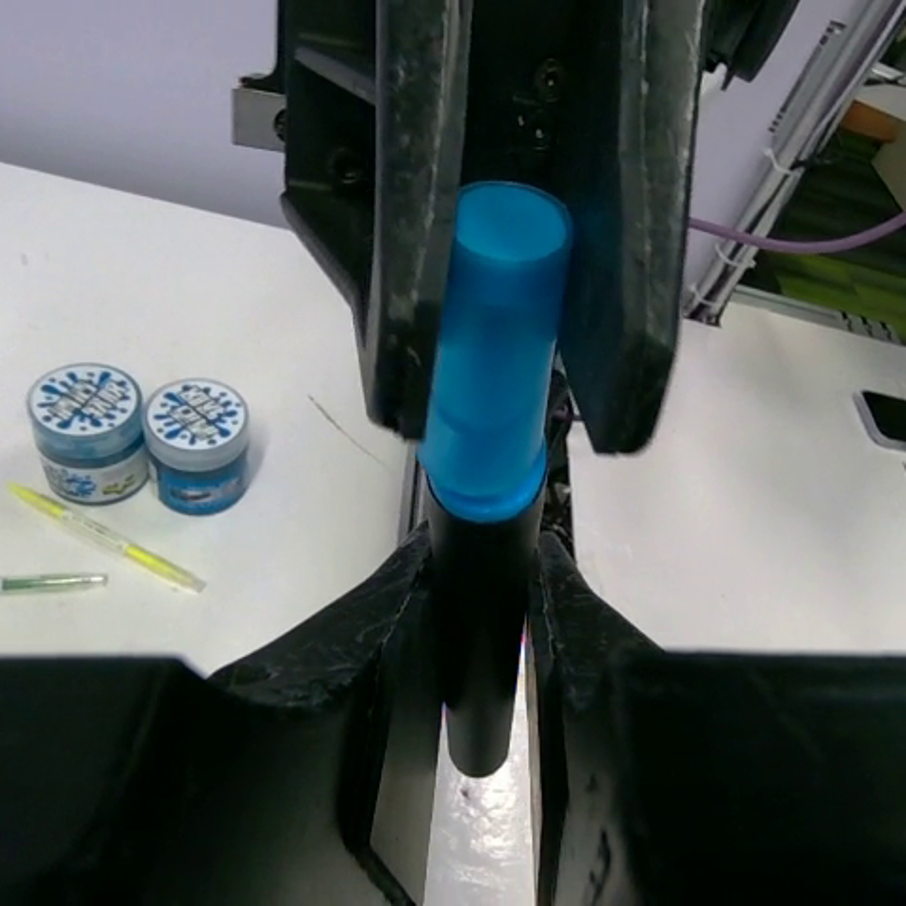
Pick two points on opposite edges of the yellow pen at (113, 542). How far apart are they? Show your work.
Actual span ≈ 14.1 cm
Edges: (11, 489), (202, 588)
Apparent span = √((202 - 11)² + (588 - 489)²) = 215 px
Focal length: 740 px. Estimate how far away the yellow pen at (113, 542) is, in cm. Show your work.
Distance = focal length × actual span / apparent span = 740 × 14.1 / 215 = 48.5 cm
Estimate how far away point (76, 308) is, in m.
0.586
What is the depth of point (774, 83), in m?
0.659
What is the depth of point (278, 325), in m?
0.639
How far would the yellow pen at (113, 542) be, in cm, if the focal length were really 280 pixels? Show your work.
Distance = focal length × actual span / apparent span = 280 × 14.1 / 215 = 18.4 cm
